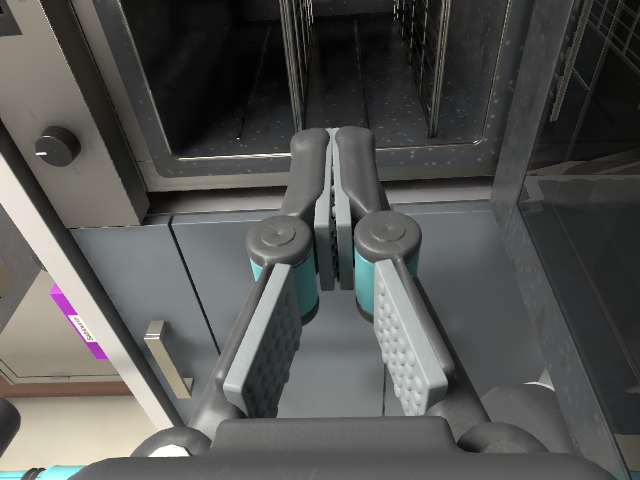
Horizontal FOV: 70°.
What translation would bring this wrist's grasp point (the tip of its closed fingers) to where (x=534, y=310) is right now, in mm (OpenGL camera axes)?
(192, -80, -285)

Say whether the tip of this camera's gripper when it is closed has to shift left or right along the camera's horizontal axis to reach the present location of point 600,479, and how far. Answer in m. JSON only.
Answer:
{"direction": "right", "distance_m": 0.027}

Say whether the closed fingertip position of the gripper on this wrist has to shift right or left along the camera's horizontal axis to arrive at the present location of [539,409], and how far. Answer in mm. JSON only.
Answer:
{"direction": "right", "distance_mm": 184}

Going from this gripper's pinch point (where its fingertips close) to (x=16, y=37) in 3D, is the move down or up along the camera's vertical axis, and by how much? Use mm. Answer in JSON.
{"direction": "up", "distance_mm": 177}

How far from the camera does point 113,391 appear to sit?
215.4cm

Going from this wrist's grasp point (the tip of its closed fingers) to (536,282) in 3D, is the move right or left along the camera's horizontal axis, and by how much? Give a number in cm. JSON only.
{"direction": "right", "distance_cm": 19.1}

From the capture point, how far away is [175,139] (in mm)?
586

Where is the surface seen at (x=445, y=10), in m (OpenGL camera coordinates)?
(0.128, 0.234, -0.469)

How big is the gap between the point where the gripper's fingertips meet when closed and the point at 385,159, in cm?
45.3

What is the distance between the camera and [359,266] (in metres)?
0.104

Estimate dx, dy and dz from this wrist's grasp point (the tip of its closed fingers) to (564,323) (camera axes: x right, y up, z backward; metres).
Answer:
(0.188, -0.081, -0.226)

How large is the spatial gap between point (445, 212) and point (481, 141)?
0.095 meters

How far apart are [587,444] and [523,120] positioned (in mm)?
284

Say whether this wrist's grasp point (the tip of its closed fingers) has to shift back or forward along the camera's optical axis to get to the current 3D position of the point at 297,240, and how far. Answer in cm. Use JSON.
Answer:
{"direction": "back", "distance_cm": 3.5}

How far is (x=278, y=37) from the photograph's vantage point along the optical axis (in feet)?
2.843

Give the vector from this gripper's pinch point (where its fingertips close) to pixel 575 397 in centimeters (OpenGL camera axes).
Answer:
(18.6, -13.3, -20.7)

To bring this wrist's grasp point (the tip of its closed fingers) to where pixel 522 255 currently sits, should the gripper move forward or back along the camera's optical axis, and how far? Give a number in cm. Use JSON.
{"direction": "forward", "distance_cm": 31.4}

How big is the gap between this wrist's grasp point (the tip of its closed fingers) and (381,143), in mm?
453

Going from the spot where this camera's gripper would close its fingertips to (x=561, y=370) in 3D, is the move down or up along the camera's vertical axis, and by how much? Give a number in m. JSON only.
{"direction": "down", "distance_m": 0.120}
